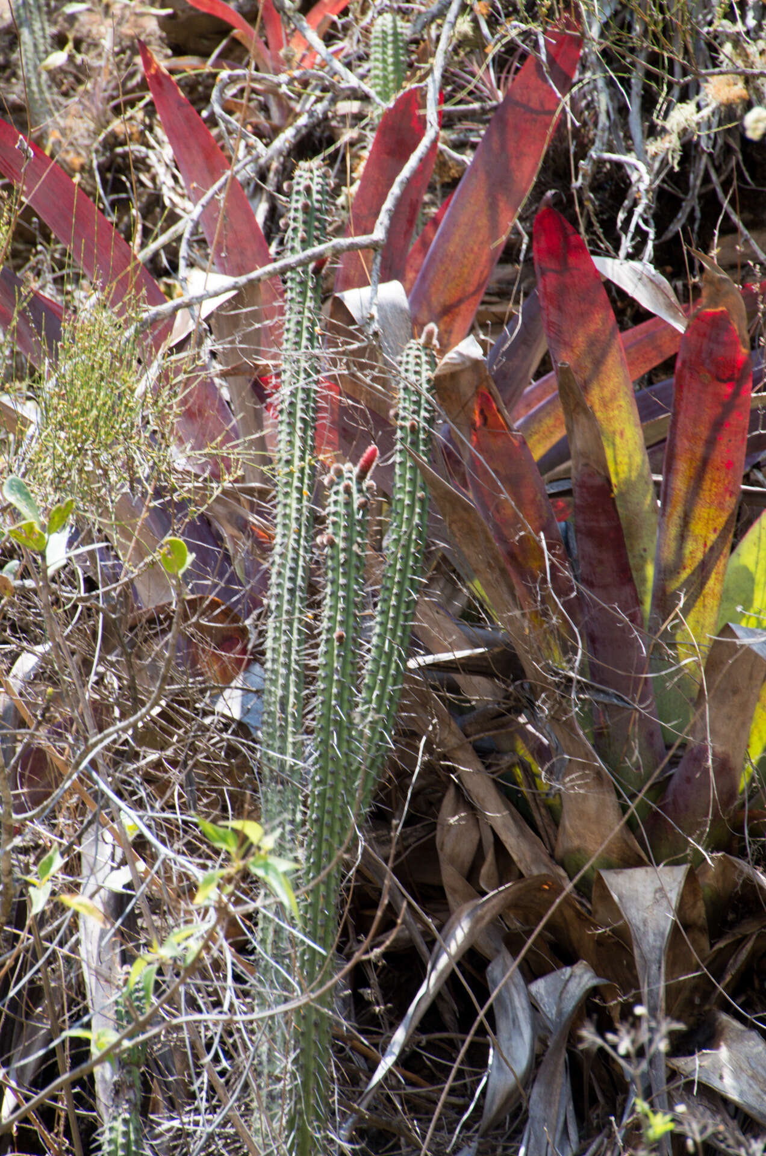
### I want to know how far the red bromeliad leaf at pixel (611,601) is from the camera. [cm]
roughly 114.7 cm

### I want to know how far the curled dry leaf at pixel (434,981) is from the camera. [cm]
roughly 105.2 cm

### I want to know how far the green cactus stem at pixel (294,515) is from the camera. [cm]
roughly 109.3 cm

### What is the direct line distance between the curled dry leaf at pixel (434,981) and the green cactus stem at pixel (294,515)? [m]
roughly 0.441 m

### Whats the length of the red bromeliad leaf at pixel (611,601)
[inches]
roughly 16.5 in

